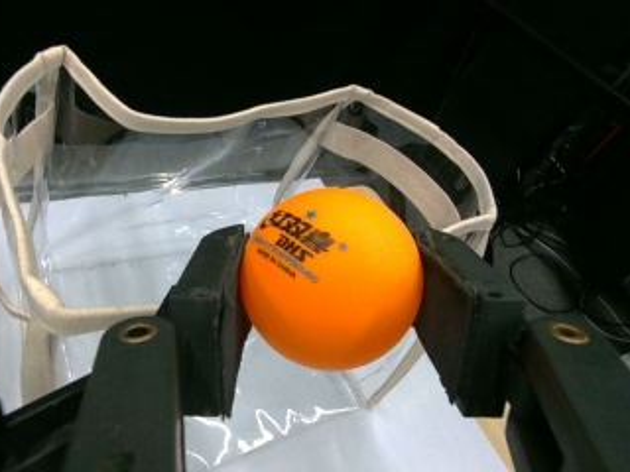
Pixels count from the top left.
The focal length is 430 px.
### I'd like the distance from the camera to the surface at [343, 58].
1.3 m.

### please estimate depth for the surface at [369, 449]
0.3 m.

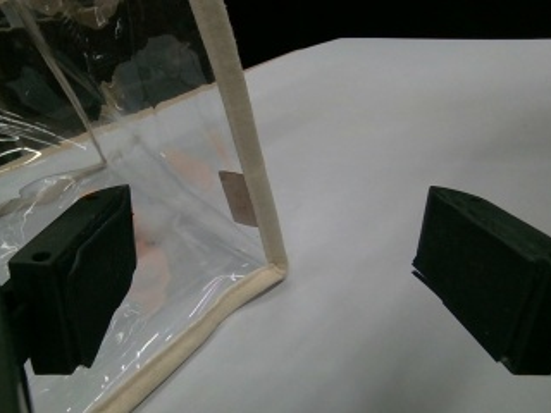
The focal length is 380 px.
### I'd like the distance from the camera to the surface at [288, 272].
0.2 m.

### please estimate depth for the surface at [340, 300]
0.2 m.

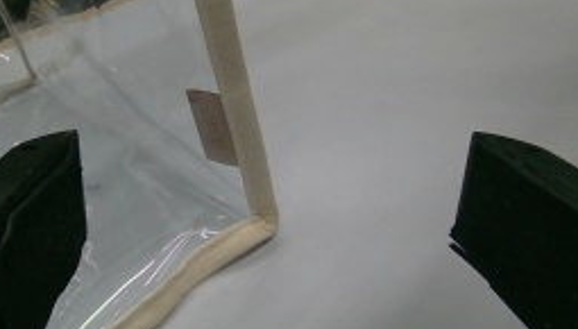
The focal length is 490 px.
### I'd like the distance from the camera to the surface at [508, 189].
0.1 m.

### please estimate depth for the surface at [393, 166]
0.2 m.

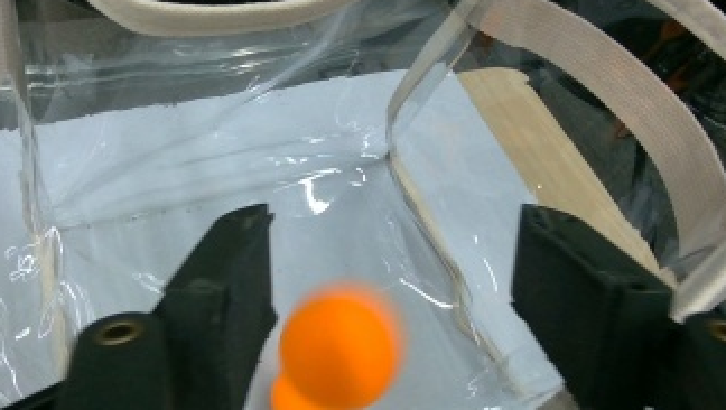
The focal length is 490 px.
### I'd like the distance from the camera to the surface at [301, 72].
0.4 m.

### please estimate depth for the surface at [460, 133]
0.4 m.

